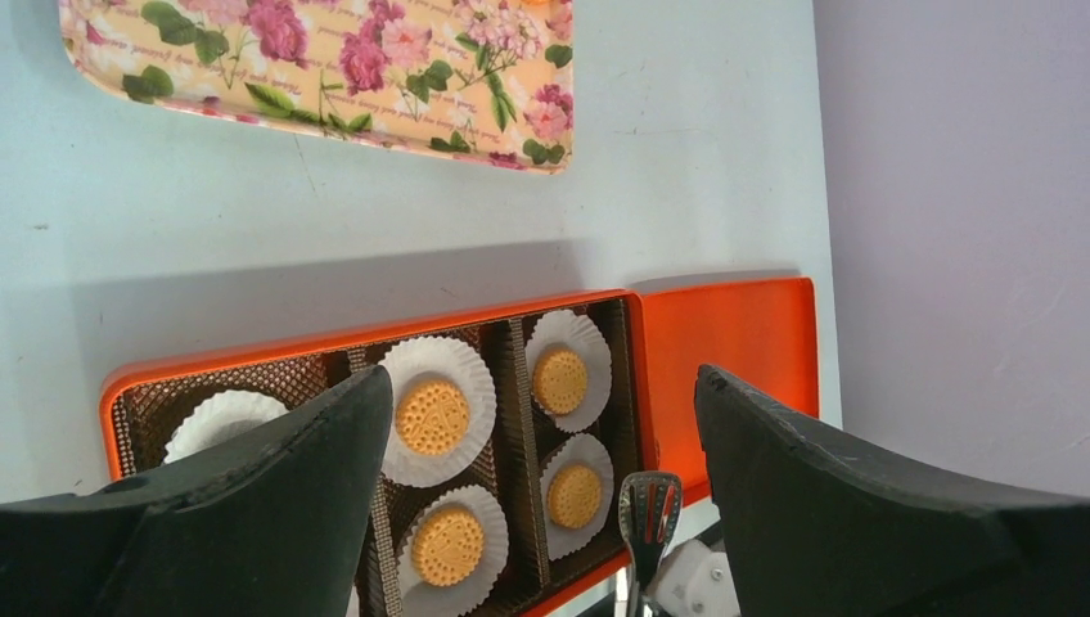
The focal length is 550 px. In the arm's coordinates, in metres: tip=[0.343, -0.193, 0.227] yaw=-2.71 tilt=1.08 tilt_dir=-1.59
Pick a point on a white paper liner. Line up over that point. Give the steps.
White paper liner: pixel (453, 363)
Going straight down, the gripper lands at: (343, 355)
Gap right in the picture: about 0.085 m
Gap up in the picture: about -0.008 m
Picture right, in the arm's axes = (cos(yaw), sin(yaw)) = (cos(-2.71), sin(-2.71)) = (-0.908, -0.418)
Picture up, in the arm's axes = (-sin(yaw), cos(yaw)) = (0.418, -0.908)
Move = gap right * picture right + gap up * picture up = 0.085 * (-0.908, -0.418) + (-0.008) * (0.418, -0.908) = (-0.081, -0.028) m
Goal = tip + move = (0.343, -0.193) + (-0.081, -0.028) = (0.262, -0.221) m
Length of the move = sqrt((-0.081)^2 + (-0.028)^2) = 0.086 m
Lined up before moving (within 0.02 m)? 0.086 >= 0.02, so no
